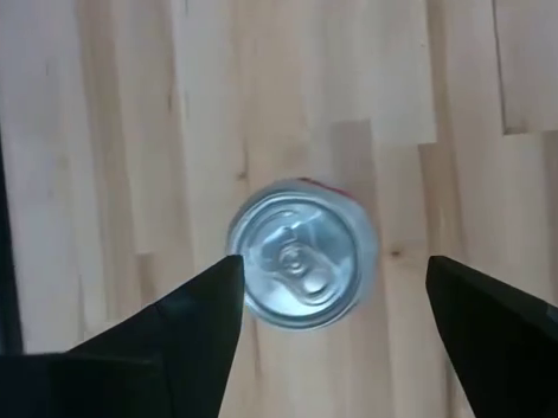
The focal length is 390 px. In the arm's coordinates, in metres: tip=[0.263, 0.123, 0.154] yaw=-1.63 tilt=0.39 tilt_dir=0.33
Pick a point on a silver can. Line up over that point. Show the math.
Silver can: at (302, 237)
Where the gripper would land: (352, 258)
Offset right in the picture ≈ -0.019 m
Offset up in the picture ≈ 0.008 m
Picture right, in the arm's axes = (cos(yaw), sin(yaw)) = (cos(-1.63), sin(-1.63)) = (-0.059, -0.998)
Picture up, in the arm's axes = (-sin(yaw), cos(yaw)) = (0.998, -0.059)
Move = offset right · picture right + offset up · picture up = -0.019 · (-0.059, -0.998) + 0.008 · (0.998, -0.059) = (0.009, 0.018) m
New position = tip + move = (0.263, 0.123) + (0.009, 0.018) = (0.272, 0.141) m
Distance to move = √(0.009² + 0.018²) = 0.02012 m
Lined up before the move (within 0.02 m)? 0.02012 ≥ 0.02, so no
